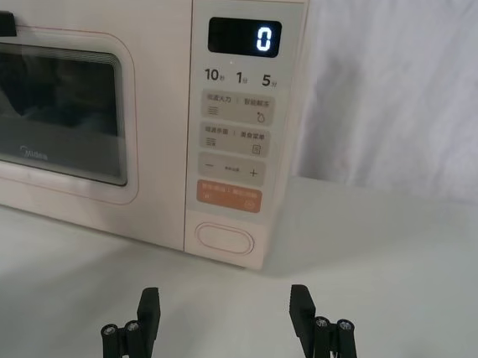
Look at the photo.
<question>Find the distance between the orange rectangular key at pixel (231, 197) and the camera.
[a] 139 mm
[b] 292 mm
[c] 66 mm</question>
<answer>b</answer>
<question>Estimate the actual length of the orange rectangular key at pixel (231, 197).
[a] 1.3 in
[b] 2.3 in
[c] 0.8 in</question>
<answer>b</answer>
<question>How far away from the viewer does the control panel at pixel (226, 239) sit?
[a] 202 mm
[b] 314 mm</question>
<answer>b</answer>
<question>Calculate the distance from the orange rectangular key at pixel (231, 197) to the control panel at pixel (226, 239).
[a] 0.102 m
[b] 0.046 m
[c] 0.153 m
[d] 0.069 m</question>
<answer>b</answer>
